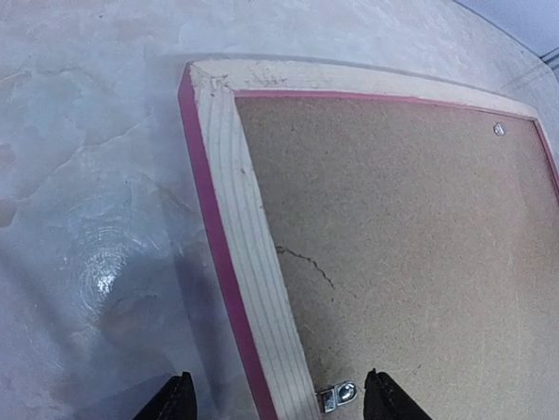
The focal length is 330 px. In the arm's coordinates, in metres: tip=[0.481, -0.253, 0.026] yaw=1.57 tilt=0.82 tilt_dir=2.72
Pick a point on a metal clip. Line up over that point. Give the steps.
Metal clip: pixel (339, 395)
Where the gripper would land: (278, 391)
Error right in the picture ~ 0.024 m
Error up in the picture ~ -0.005 m
Picture right, in the arm's axes = (cos(yaw), sin(yaw)) = (cos(1.57), sin(1.57)) = (0.001, 1.000)
Picture up, in the arm's axes = (-sin(yaw), cos(yaw)) = (-1.000, 0.001)
Move = error right * picture right + error up * picture up = 0.024 * (0.001, 1.000) + (-0.005) * (-1.000, 0.001) = (0.005, 0.024) m
Goal = tip + move = (0.481, -0.253) + (0.005, 0.024) = (0.486, -0.229) m
Length of the move = sqrt(0.005**2 + 0.024**2) = 0.025 m
Lined up to begin with (within 0.02 m)? 0.025 >= 0.02, so no
